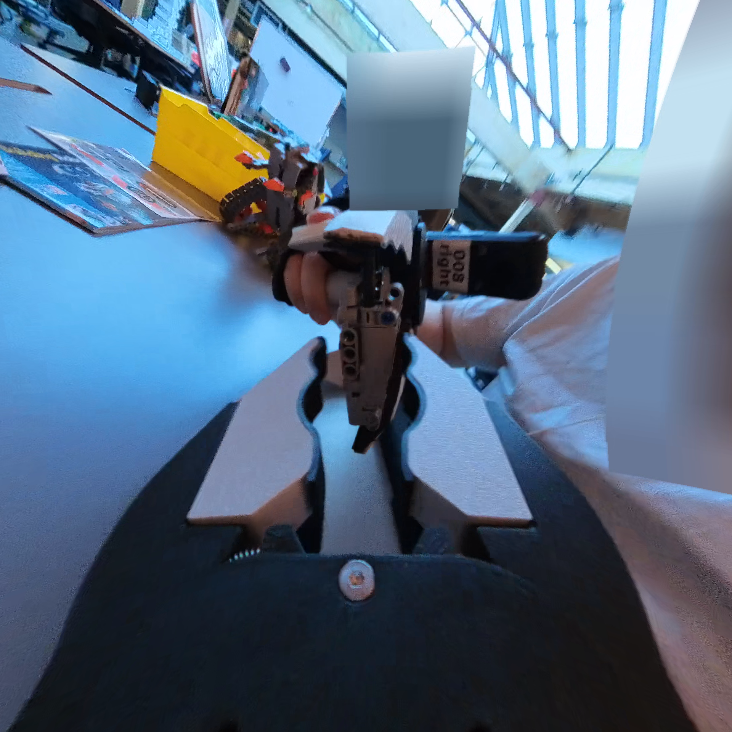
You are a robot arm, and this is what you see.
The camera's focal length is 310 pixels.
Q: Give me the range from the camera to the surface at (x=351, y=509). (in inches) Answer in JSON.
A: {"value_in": 8.2}
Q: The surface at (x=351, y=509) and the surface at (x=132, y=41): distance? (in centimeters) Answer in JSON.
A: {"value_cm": 529.8}
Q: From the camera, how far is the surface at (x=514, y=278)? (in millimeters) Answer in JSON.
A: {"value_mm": 215}
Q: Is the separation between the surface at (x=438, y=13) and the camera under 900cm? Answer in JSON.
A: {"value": true}
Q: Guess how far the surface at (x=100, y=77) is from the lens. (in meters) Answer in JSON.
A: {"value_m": 0.737}
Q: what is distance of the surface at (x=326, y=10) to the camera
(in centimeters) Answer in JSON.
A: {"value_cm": 487.4}
